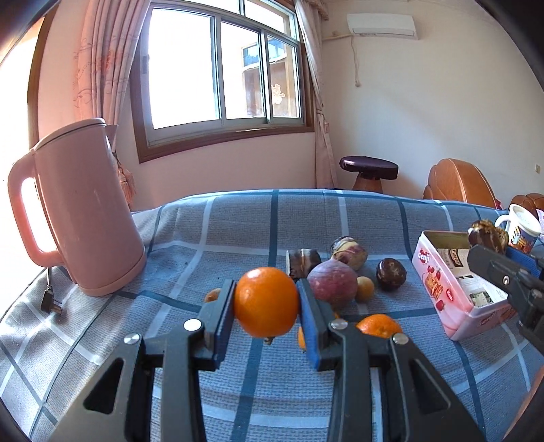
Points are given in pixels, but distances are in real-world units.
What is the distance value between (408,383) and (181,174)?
47.22 inches

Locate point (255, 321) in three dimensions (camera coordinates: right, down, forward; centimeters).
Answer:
(-0.8, 4.9, 9.3)

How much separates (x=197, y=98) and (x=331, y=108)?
170.5 cm

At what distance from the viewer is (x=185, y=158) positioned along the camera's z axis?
1054mm

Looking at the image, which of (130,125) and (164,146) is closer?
(130,125)

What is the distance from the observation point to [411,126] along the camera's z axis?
1.73m

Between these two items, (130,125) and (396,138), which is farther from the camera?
(396,138)

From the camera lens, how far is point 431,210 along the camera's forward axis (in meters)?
0.28

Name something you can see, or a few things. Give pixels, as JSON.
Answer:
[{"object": "air conditioner", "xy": [380, 24]}, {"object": "armchair", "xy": [459, 183]}]

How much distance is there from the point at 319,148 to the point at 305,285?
230.9cm

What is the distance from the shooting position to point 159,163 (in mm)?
930

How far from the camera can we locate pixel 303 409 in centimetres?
10.3

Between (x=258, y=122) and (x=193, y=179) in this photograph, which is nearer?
(x=193, y=179)

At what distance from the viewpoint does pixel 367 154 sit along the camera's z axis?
2.18 metres

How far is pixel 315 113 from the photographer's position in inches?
81.00

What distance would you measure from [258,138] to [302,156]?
695 mm

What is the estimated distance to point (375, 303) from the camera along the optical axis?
7.56 inches

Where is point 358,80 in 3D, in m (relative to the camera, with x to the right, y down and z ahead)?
(1.002, -1.618, 1.841)
